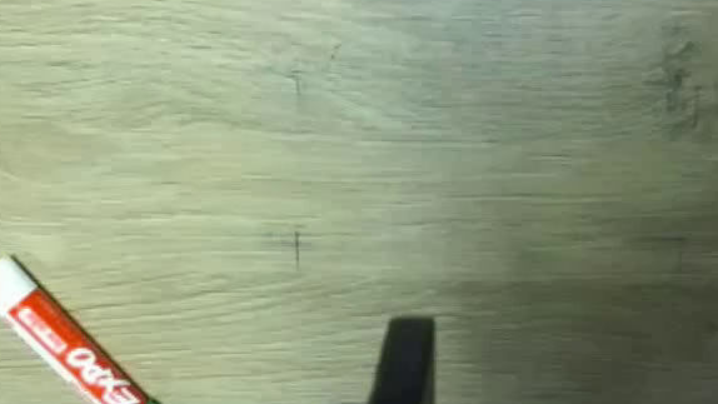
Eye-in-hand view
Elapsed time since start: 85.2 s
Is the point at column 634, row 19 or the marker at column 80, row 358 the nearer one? the point at column 634, row 19
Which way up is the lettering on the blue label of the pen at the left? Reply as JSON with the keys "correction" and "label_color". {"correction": "The label is not blue; it is red with white lettering.", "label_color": "red"}
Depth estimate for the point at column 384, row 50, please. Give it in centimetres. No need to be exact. about 35 cm
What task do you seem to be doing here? Possibly reaching for a marker
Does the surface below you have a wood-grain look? Yes, the surface has a wood-grain look.
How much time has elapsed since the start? 85.2 s
